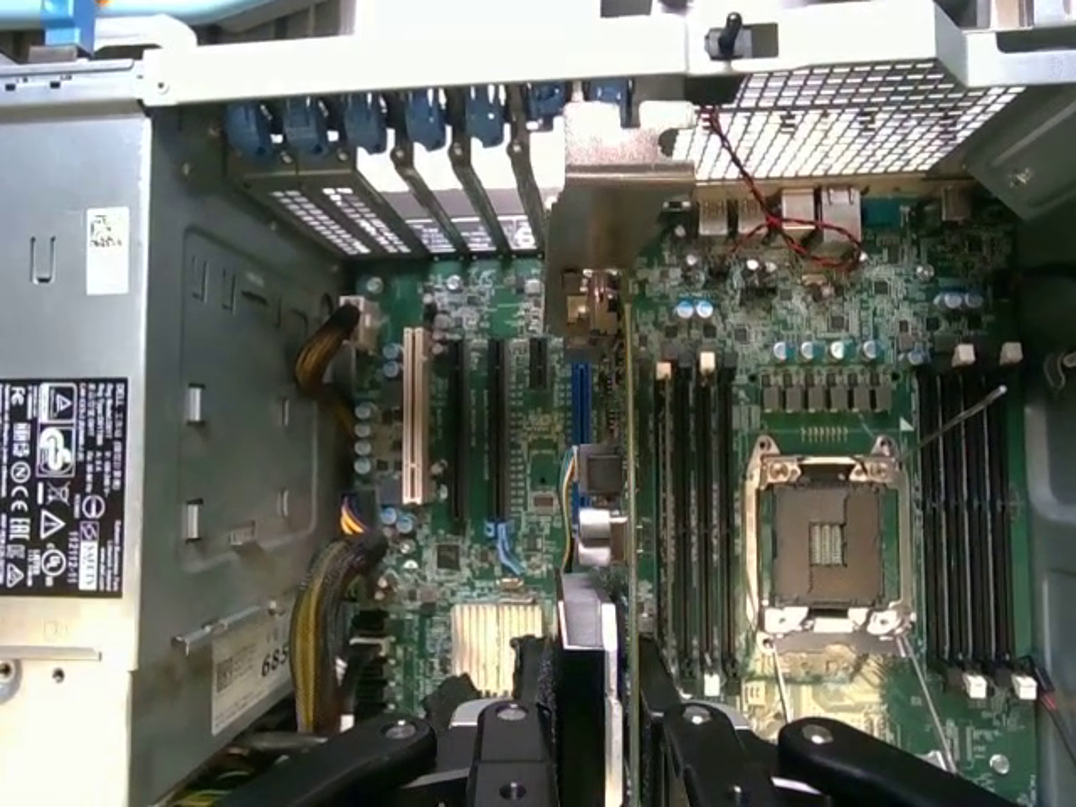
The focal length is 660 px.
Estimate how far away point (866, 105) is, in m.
0.218
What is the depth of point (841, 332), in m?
0.318
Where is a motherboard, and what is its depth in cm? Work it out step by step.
Location: (831, 542)
Endpoints: (377, 507), (1024, 499)
Span in the image = √((1024 - 377)² + (507 - 499)²) = 647 px
Actual span ≈ 30.8 cm
Distance = focal length · actual span / span in the image = 660 · 30.8 / 647 = 31.4 cm
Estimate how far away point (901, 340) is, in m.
0.312
